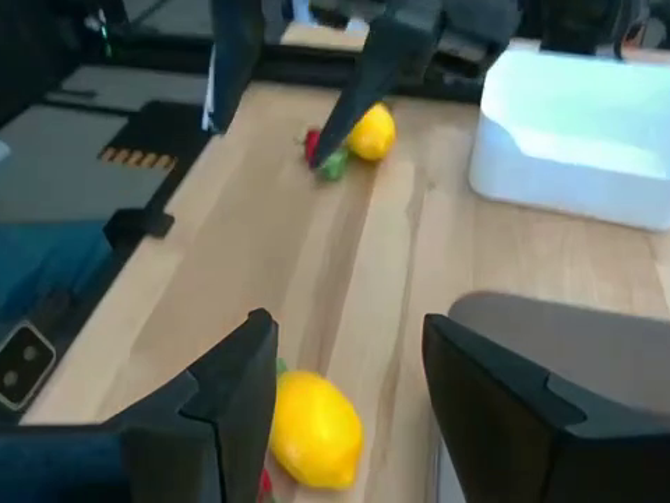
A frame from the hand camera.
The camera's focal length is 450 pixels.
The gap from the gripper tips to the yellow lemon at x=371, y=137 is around 0.348 m.
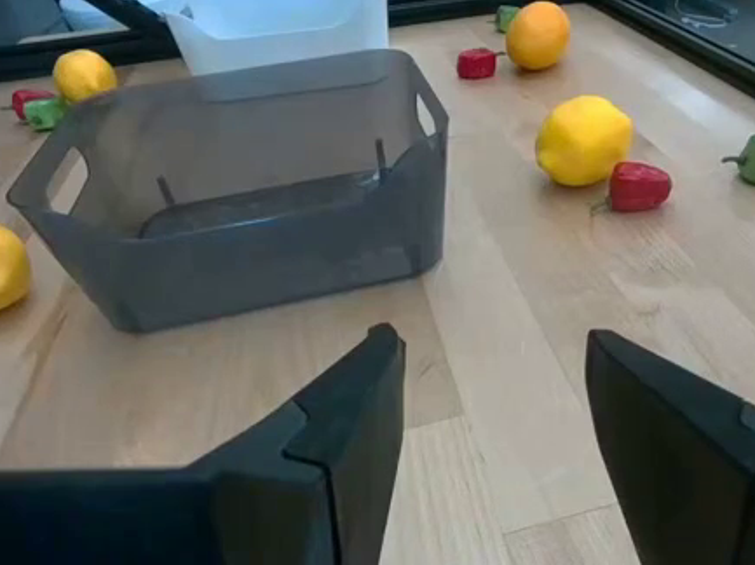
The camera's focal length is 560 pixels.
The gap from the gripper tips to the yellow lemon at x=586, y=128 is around 0.253 m.
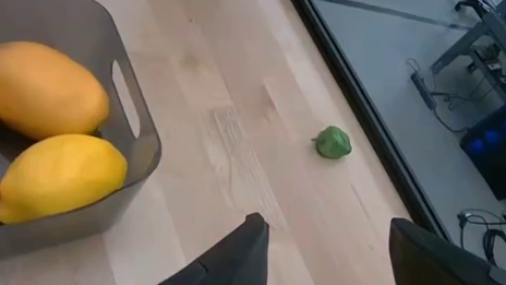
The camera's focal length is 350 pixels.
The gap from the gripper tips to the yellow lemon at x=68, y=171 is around 0.159 m.
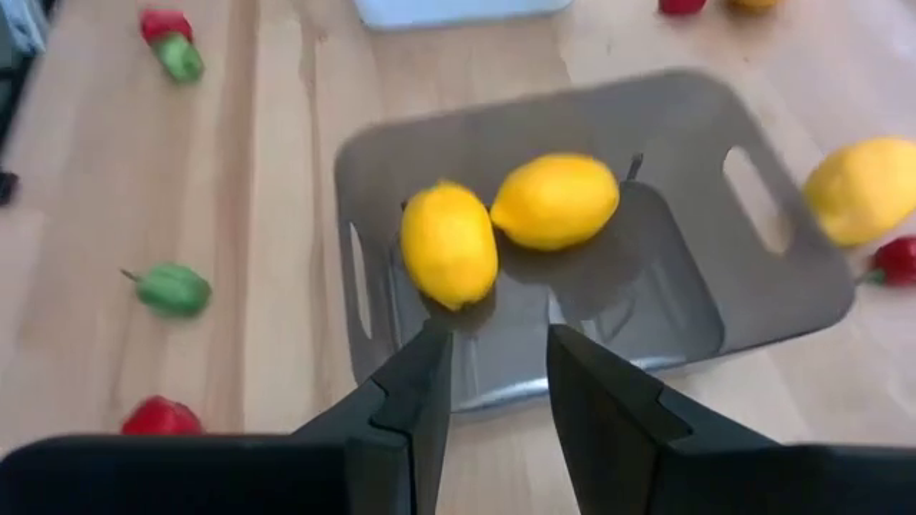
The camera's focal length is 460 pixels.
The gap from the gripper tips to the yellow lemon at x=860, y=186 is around 0.239 m.
